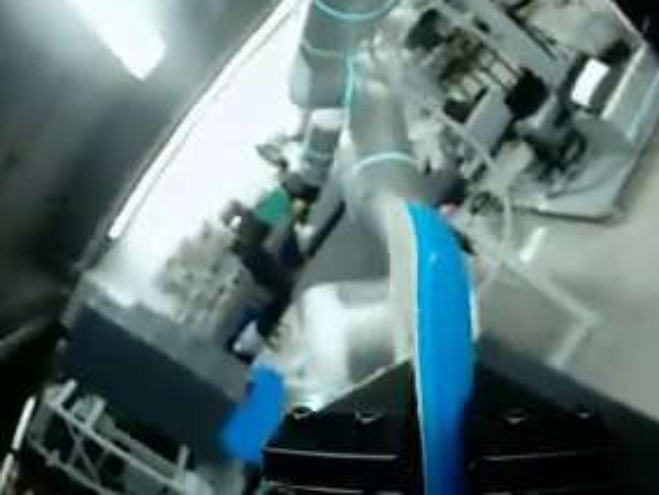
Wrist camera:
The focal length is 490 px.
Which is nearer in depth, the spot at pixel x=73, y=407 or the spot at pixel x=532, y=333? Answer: The spot at pixel x=532, y=333 is nearer.
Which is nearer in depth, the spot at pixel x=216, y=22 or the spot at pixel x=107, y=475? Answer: The spot at pixel x=107, y=475 is nearer.
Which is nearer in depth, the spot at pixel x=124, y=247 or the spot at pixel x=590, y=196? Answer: The spot at pixel x=590, y=196 is nearer.
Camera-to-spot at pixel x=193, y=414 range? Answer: It's roughly 1.82 m from the lens.
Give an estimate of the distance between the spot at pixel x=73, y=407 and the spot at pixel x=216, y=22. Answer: Looks like 4.06 m.
